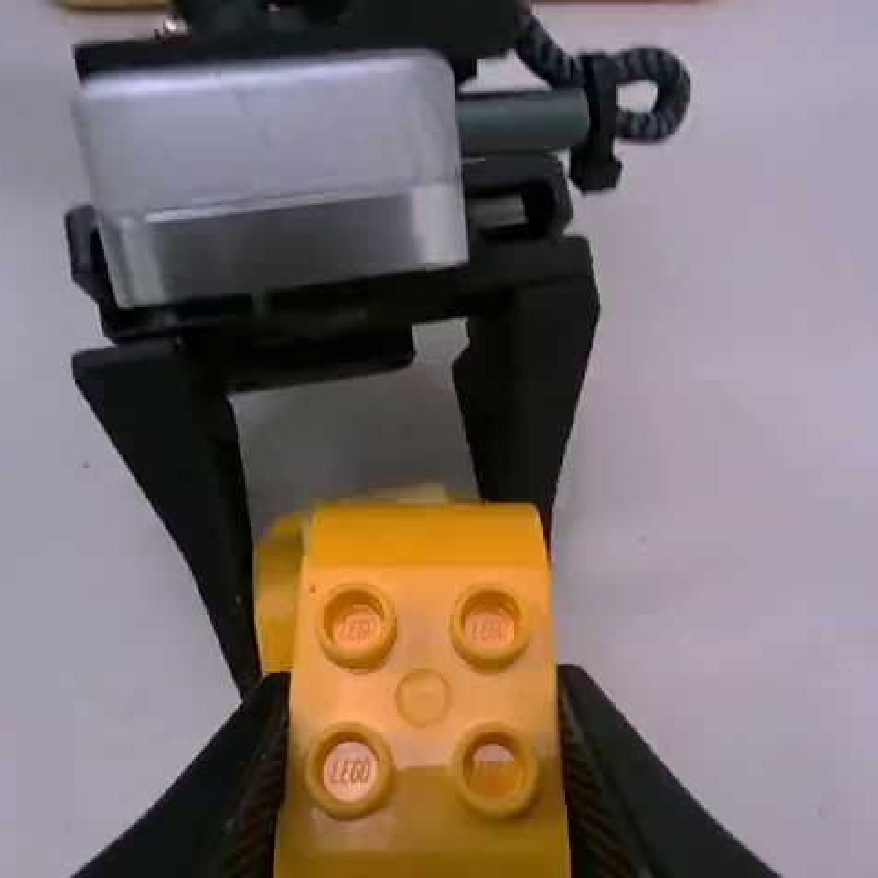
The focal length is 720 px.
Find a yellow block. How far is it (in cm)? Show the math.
Pixel: (423, 741)
Endpoints: (291, 691), (555, 691)
Size in the image = 555 - 291 = 264 px
Real size ~ 3.1 cm
Depth = focal length * real size / size in the image = 720 * 3.1 / 264 = 8.5 cm
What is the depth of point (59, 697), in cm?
16.7
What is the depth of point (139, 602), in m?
0.181
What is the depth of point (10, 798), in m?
0.154
